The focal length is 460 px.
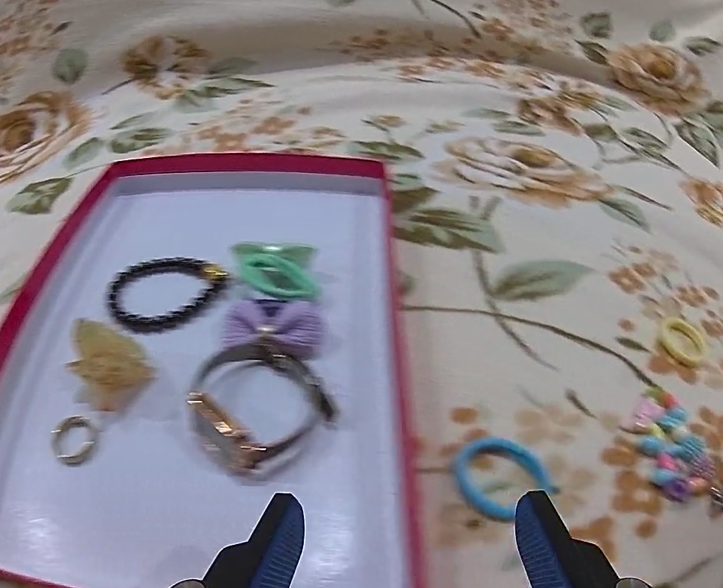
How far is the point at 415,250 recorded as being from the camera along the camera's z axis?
0.978 ft

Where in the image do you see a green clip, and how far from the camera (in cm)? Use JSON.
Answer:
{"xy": [276, 270], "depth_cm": 25.1}

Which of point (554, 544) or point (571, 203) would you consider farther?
point (571, 203)

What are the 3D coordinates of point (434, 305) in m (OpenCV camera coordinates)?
(0.041, 0.006, 0.258)

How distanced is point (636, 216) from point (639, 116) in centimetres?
30.9

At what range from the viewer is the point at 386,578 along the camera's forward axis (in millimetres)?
147

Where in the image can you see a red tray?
(399, 322)

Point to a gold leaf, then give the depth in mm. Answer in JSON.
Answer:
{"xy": [109, 363], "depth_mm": 184}

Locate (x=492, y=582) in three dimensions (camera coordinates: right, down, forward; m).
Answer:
(0.048, 0.107, 0.142)

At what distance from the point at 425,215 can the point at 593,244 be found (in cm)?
12.7

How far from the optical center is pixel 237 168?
323mm

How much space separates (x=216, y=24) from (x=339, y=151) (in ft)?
0.832

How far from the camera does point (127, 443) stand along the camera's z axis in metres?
0.183

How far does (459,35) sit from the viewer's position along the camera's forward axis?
515 millimetres

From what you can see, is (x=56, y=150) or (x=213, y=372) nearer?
(x=213, y=372)

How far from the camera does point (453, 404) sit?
20.6cm

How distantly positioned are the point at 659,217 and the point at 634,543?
310mm

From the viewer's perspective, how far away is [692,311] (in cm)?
26.7

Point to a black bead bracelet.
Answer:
(164, 296)

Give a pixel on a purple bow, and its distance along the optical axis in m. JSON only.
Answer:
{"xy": [274, 331], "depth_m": 0.218}

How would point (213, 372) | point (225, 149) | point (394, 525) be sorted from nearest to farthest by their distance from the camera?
point (394, 525) → point (213, 372) → point (225, 149)

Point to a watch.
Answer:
[246, 422]

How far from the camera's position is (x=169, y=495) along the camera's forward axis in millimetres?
168
